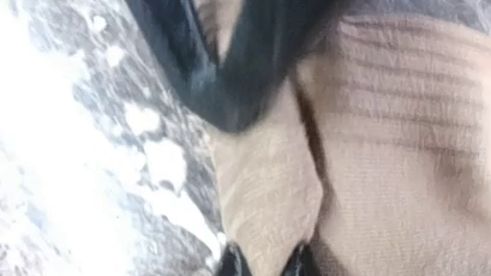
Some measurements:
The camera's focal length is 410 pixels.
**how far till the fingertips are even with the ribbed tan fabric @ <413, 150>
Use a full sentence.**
For the fingertips to be even with the ribbed tan fabric @ <413, 150>, the arm must advance 3.2 centimeters.

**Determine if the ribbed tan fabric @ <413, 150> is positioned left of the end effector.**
no

